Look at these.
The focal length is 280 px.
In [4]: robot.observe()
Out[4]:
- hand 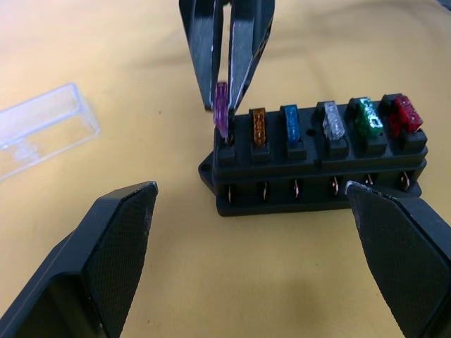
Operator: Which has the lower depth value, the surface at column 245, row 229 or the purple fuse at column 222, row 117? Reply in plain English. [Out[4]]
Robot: Of the surface at column 245, row 229 and the purple fuse at column 222, row 117, the camera is closer to the purple fuse at column 222, row 117.
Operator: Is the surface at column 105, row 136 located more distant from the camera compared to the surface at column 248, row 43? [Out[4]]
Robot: yes
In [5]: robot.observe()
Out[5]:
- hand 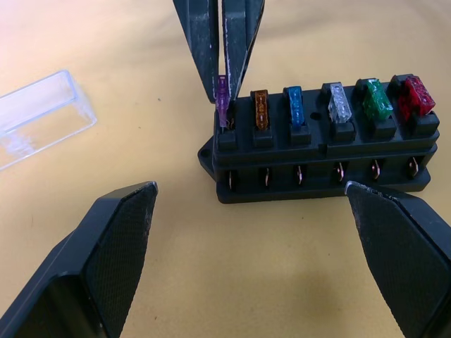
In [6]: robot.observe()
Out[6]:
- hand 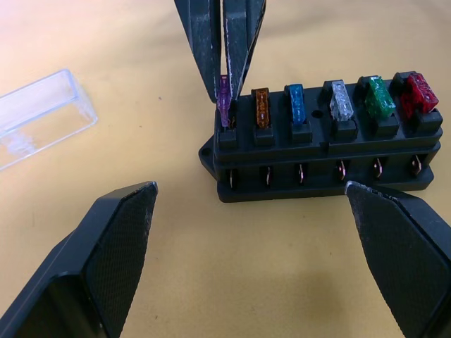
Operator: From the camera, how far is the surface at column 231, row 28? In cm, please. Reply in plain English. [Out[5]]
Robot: From the lens, the surface at column 231, row 28 is about 9.4 cm away.
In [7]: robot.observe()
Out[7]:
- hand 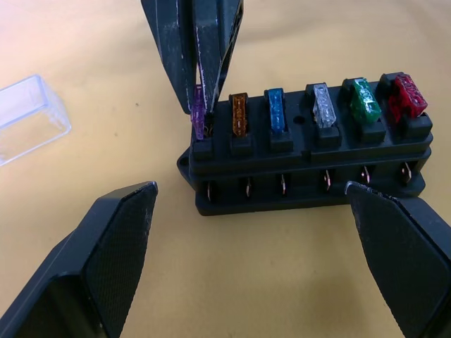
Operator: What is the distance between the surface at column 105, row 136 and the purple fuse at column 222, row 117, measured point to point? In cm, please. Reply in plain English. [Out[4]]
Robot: The real-world distance between the surface at column 105, row 136 and the purple fuse at column 222, row 117 is approximately 11.6 cm.
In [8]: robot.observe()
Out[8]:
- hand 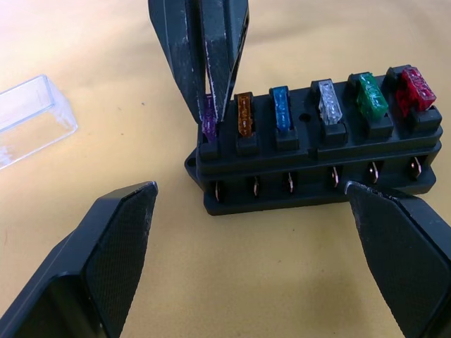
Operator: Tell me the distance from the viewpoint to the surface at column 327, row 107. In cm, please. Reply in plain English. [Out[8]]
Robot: The distance from the camera to the surface at column 327, row 107 is 9.9 cm.
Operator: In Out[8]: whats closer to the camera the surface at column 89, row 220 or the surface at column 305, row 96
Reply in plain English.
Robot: Looking at the surface at column 89, row 220 and the surface at column 305, row 96, what sits nearer the lens is the surface at column 89, row 220.
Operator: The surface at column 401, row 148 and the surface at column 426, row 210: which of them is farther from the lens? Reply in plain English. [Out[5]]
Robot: Of the surface at column 401, row 148 and the surface at column 426, row 210, the one with the larger depth is the surface at column 401, row 148.
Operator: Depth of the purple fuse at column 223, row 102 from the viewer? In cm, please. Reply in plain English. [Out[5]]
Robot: The estimated depth of the purple fuse at column 223, row 102 from the camera is 10.3 cm.
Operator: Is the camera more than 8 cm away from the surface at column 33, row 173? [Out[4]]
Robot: yes
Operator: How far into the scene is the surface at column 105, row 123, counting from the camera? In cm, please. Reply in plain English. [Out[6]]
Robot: The range from the camera to the surface at column 105, row 123 is 17.5 cm.
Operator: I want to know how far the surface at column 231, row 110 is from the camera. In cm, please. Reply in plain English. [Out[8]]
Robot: The surface at column 231, row 110 appears at a camera distance of 11.0 cm.
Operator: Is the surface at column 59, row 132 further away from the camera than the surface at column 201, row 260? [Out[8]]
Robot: yes
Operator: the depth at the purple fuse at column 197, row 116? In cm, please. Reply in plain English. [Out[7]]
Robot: The purple fuse at column 197, row 116 has a depth from the camera of 9.7 cm.
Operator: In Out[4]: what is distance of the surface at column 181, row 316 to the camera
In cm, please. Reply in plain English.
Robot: In camera coordinates, the surface at column 181, row 316 has a depth of 11.1 cm.
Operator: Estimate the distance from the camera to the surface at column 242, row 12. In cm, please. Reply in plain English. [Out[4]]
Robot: The surface at column 242, row 12 lies at roughly 9.9 cm from the camera.
